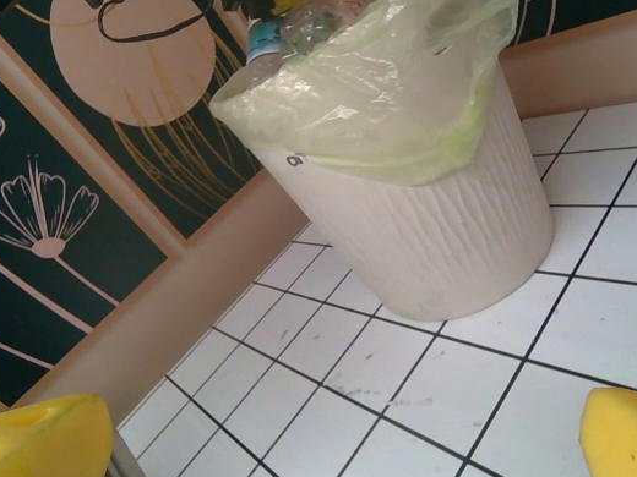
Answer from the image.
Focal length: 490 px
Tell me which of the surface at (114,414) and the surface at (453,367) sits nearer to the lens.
surface at (453,367)
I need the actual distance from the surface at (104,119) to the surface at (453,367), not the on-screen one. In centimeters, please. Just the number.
62.8
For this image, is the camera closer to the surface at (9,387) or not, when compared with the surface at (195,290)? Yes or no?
yes
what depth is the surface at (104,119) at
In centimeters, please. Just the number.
75.3
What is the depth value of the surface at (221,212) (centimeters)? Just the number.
87.0
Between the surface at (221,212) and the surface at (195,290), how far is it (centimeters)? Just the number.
14.5
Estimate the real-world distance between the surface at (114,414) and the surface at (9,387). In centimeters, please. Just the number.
15.7
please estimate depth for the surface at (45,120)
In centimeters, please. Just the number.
70.7
